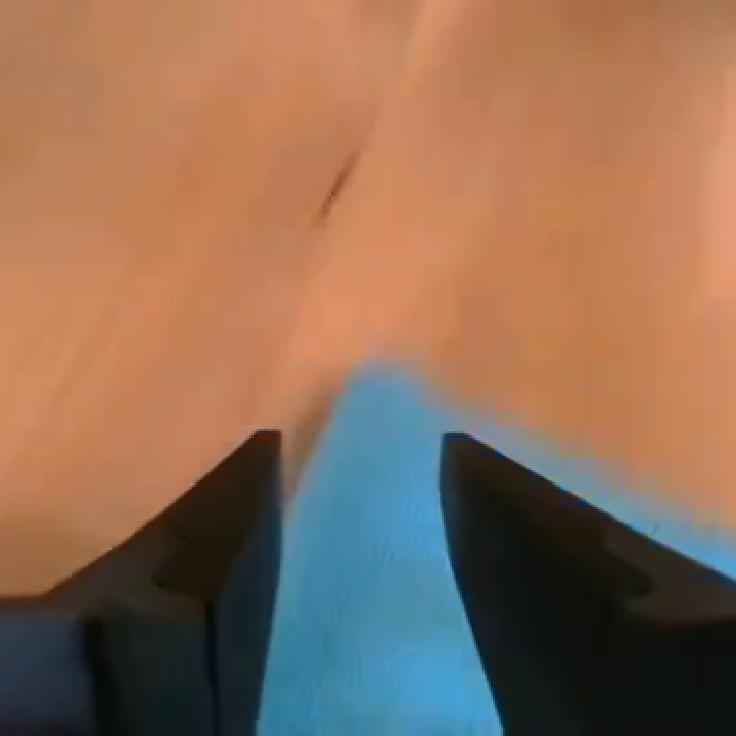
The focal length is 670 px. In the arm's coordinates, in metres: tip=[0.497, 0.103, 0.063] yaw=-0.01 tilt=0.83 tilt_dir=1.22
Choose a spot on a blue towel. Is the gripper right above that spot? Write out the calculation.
Blue towel: pixel (373, 667)
Going straight down, the gripper lands at: (250, 541)
Error right in the image ≈ 0.034 m
Error up in the image ≈ -0.030 m
Image right, in the arm's axes = (cos(yaw), sin(yaw)) = (cos(-0.01), sin(-0.01)) = (1.000, -0.010)
Image up, in the arm's axes = (-sin(yaw), cos(yaw)) = (0.010, 1.000)
Move = error right * image right + error up * image up = 0.034 * (1.000, -0.010) + (-0.030) * (0.010, 1.000) = (0.034, -0.030) m
Goal = tip + move = (0.497, 0.103) + (0.034, -0.030) = (0.531, 0.073) m
Distance to move = sqrt(0.034^2 + (-0.030)^2) = 0.045 m
Lined up (within 0.02 m)? 0.045 >= 0.02, so no
